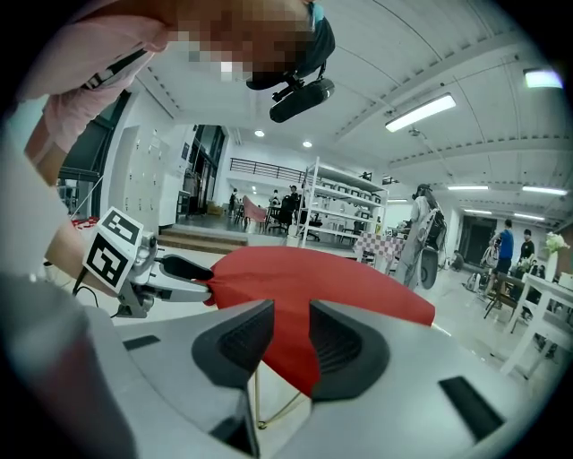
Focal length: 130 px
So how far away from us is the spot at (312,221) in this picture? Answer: 339.0 centimeters
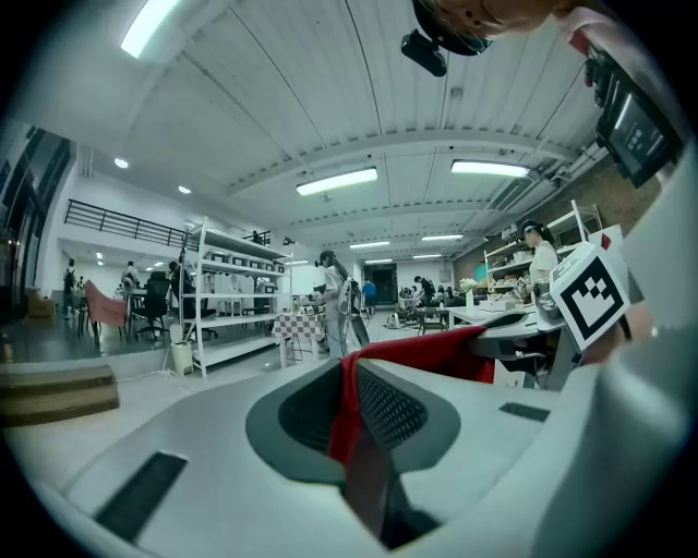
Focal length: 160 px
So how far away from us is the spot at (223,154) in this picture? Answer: 162.8 centimeters
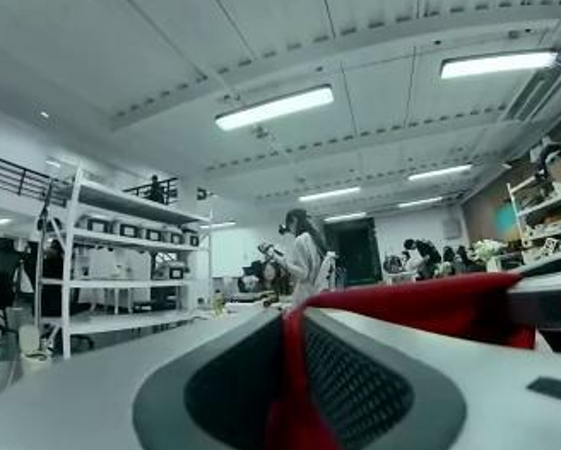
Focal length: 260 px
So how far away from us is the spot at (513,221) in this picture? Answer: 415.4 centimeters
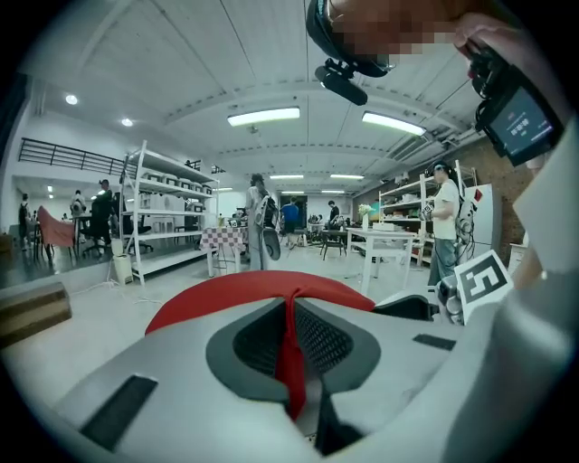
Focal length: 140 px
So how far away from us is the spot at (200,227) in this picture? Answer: 324.3 centimeters
